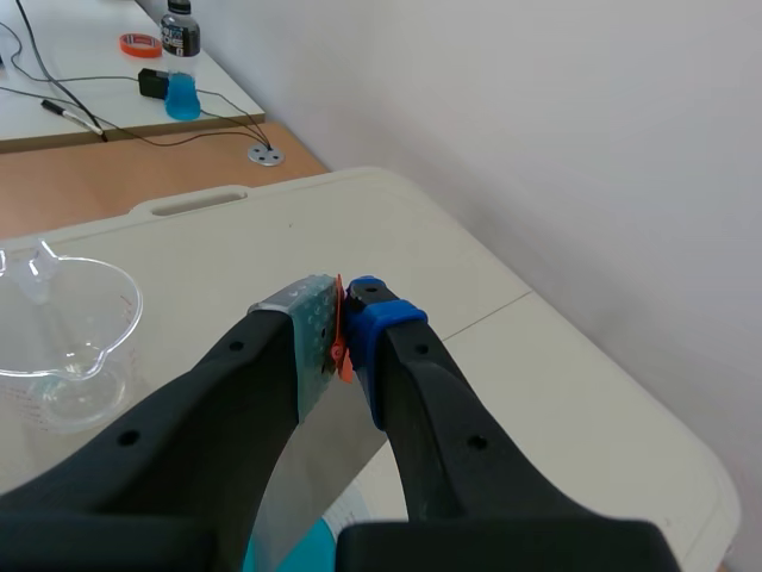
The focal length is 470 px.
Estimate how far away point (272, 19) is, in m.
0.96
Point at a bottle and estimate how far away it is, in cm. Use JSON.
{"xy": [181, 32], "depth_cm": 83.3}
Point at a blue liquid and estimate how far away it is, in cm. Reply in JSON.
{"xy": [181, 104], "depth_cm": 93.9}
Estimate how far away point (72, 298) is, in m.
0.31
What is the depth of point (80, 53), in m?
1.02
